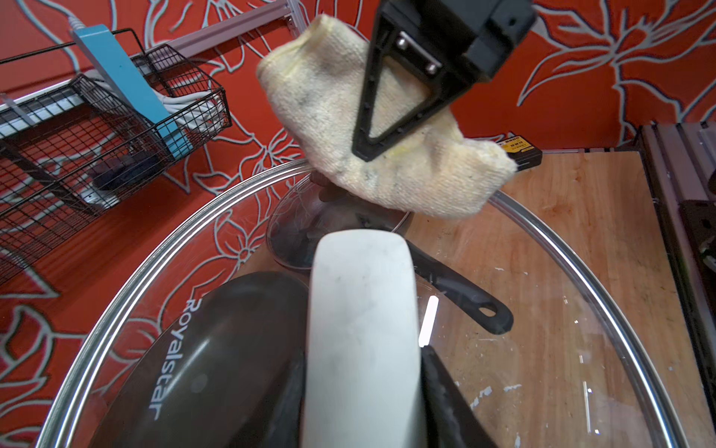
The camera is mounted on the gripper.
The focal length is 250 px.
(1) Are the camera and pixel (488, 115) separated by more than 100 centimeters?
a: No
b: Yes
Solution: a: No
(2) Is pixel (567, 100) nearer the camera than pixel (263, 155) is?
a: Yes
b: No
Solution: a: Yes
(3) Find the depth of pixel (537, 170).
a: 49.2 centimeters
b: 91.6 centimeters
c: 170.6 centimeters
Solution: a: 49.2 centimeters
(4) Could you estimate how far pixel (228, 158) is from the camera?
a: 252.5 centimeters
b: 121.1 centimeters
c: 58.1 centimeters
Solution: c: 58.1 centimeters
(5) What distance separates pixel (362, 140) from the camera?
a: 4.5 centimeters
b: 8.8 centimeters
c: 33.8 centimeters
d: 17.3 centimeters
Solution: d: 17.3 centimeters
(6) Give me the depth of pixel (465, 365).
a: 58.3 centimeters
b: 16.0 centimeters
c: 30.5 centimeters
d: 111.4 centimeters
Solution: c: 30.5 centimeters
